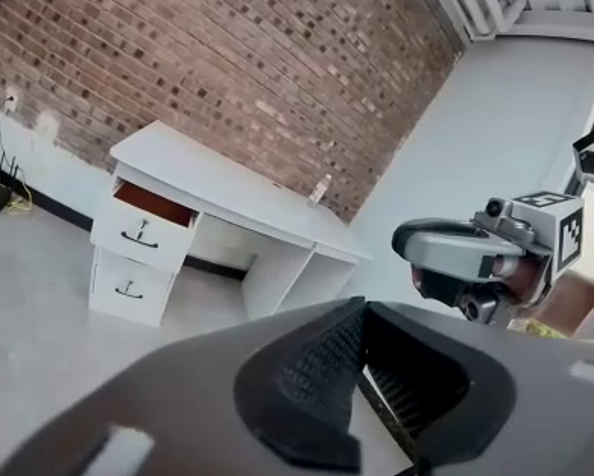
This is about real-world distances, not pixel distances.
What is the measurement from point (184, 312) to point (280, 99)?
4.114 ft

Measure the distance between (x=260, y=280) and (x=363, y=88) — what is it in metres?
1.355

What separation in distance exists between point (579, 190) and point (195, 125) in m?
2.118

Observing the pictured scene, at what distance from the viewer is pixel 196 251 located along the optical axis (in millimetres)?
1455

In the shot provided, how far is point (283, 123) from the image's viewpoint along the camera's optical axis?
47.66 inches

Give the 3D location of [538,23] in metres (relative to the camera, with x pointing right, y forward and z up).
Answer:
(1.503, 0.521, 1.389)

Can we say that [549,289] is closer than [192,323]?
Yes

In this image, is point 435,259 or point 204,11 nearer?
point 435,259

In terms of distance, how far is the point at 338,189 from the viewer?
156.2 centimetres

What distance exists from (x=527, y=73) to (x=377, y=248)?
1.625 m

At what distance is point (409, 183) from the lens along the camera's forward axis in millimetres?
1394

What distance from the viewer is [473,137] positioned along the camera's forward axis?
1.045 m

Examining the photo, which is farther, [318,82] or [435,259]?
[318,82]

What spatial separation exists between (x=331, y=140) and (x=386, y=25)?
84.8 centimetres

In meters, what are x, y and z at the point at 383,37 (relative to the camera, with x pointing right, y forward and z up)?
(0.465, 1.009, 1.241)

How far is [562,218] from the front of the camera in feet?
0.357

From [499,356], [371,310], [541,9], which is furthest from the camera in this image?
[541,9]

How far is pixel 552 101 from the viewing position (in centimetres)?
61.8

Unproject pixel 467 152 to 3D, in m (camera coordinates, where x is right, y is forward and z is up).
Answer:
(1.024, 1.070, 0.501)

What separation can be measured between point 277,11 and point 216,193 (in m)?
0.967

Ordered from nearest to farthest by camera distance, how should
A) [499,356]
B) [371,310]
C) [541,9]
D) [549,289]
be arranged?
1. [499,356]
2. [371,310]
3. [549,289]
4. [541,9]

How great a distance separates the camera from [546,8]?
43.9cm

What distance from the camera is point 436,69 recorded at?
3.914ft
